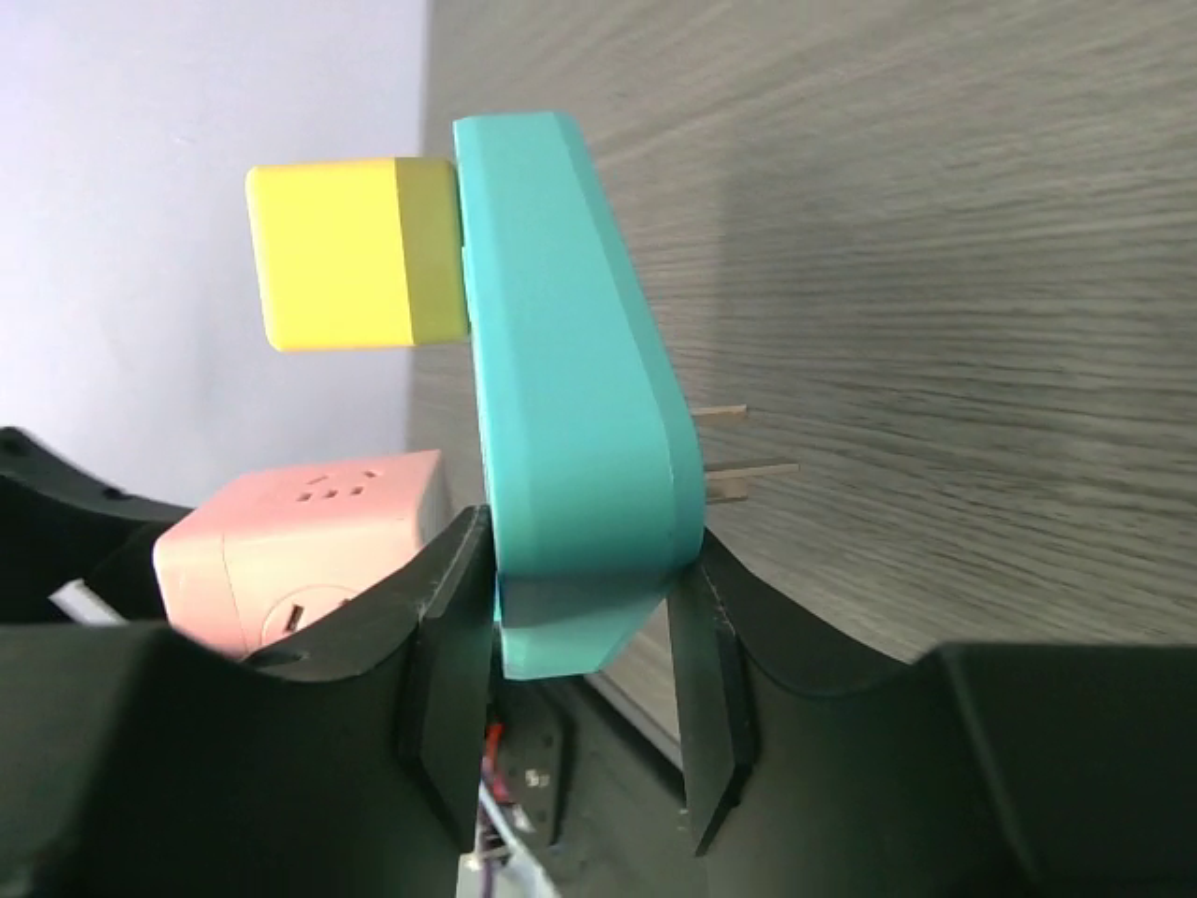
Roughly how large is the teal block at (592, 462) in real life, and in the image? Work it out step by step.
Actual size ≈ 12.5 cm
Edges: (555, 114), (613, 655)
Size in pixels = sqrt((613 - 555)^2 + (655 - 114)^2) = 544 px
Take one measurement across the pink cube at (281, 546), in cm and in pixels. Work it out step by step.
Actual size ≈ 7.2 cm
Edges: (165, 605), (441, 467)
Size in pixels = sqrt((441 - 165)^2 + (605 - 467)^2) = 309 px
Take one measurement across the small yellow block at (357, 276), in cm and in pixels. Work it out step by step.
Actual size ≈ 3.9 cm
Edges: (351, 161), (362, 346)
Size in pixels = sqrt((362 - 351)^2 + (346 - 161)^2) = 185 px
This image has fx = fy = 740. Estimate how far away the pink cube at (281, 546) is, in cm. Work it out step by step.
Distance = focal length * actual size / size in pixels = 740 * 7.2 / 309 = 17.2 cm
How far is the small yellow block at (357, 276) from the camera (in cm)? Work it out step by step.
Distance = focal length * actual size / size in pixels = 740 * 3.9 / 185 = 15.6 cm
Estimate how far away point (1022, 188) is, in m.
0.156
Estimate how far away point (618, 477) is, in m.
0.108
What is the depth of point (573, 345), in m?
0.121
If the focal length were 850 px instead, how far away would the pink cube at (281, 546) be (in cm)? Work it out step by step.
Distance = focal length * actual size / size in pixels = 850 * 7.2 / 309 = 19.8 cm
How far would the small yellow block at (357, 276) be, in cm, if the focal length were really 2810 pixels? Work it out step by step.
Distance = focal length * actual size / size in pixels = 2810 * 3.9 / 185 = 59.2 cm
